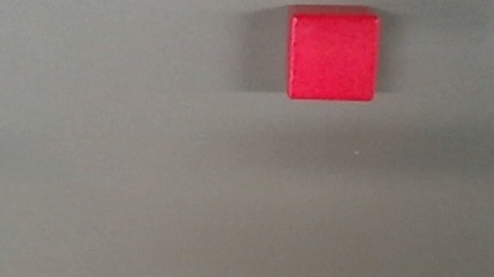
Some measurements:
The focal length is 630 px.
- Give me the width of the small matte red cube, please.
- roughly 50 millimeters
